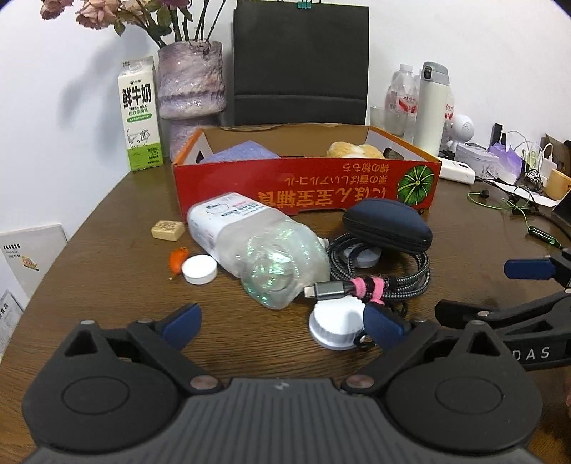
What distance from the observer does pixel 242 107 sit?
44.3 centimetres

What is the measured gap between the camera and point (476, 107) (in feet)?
1.918

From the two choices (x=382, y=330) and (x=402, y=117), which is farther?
(x=402, y=117)

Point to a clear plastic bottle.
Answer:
(257, 246)

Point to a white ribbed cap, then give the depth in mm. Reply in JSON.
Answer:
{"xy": [335, 327], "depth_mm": 161}

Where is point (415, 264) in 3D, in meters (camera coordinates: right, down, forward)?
(0.130, 0.025, 0.238)

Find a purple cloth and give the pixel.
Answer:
(239, 155)

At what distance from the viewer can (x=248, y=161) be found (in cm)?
26.0

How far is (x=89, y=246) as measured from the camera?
0.261 meters

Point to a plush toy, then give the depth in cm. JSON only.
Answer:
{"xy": [354, 150], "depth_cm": 36.1}

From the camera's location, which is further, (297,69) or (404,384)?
(297,69)

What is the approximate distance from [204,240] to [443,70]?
21.87 inches

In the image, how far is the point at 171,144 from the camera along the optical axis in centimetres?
48.0

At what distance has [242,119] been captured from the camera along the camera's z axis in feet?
1.491

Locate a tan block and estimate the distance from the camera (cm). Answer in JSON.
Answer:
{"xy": [168, 230], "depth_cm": 26.5}

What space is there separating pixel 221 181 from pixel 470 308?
248 millimetres

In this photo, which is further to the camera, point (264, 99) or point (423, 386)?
point (264, 99)

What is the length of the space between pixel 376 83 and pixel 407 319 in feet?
1.920

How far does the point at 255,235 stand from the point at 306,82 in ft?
1.242

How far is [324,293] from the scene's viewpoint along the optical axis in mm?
175

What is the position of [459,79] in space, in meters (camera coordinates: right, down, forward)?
(0.503, -0.457, 0.534)

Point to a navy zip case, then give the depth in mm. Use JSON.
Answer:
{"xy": [387, 225], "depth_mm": 183}

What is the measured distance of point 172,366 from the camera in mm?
65
